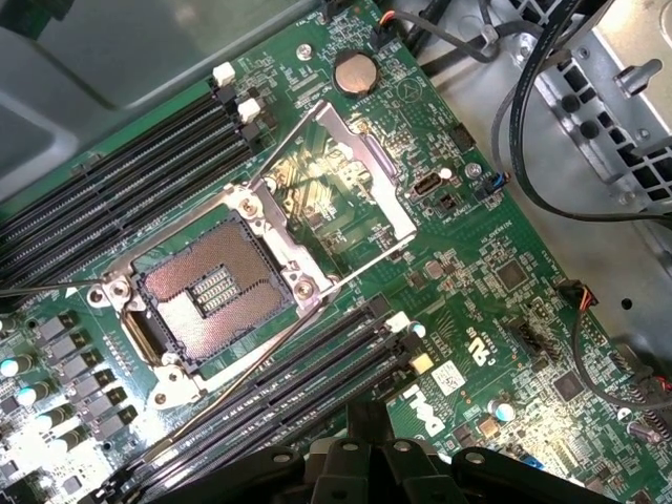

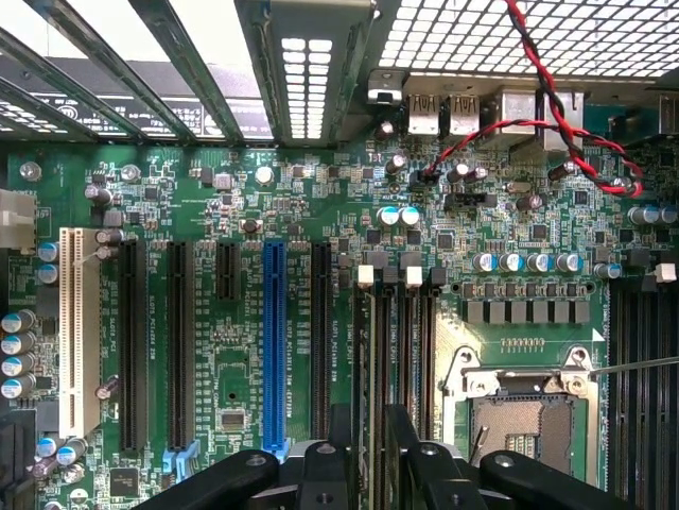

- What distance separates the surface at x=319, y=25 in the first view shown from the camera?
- Approximately 20.5 centimeters.
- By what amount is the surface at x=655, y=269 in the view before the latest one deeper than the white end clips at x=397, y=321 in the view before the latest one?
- Just about 3.8 centimeters.
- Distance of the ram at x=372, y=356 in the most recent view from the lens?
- Depth: 18.8 centimeters.
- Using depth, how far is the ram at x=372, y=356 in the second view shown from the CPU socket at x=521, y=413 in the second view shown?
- Around 7.8 centimeters, point to point.
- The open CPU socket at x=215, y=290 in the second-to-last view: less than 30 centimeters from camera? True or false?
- True.
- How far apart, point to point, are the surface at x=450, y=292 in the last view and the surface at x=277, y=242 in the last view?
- My estimate is 8.3 centimeters.
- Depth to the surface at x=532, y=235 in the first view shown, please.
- About 19.9 centimeters from the camera.
